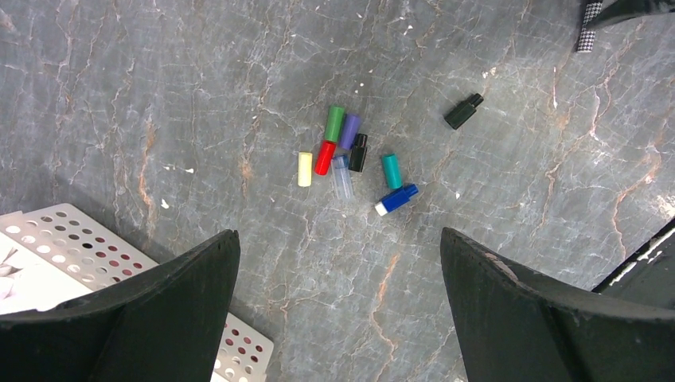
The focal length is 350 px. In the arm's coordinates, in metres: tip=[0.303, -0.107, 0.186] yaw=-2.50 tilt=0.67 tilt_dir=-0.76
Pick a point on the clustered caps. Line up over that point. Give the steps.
Clustered caps: at (325, 158)
Where the gripper would land: (365, 170)
Gap right in the image ≈ -0.037 m
Gap up in the image ≈ 0.011 m
Image right, in the arm's axes = (cos(yaw), sin(yaw)) = (cos(-2.50), sin(-2.50)) = (-0.801, -0.598)
Image up, in the arm's axes = (-sin(yaw), cos(yaw)) = (0.598, -0.801)
Move = gap right · image right + gap up · image up = -0.037 · (-0.801, -0.598) + 0.011 · (0.598, -0.801) = (0.036, 0.013) m
Goal = tip + move = (0.303, -0.107) + (0.036, 0.013) = (0.339, -0.094) m
Distance to move = √(0.036² + 0.013²) = 0.038 m
Lined up before the move (within 0.02 m)? 0.038 ≥ 0.02, so no
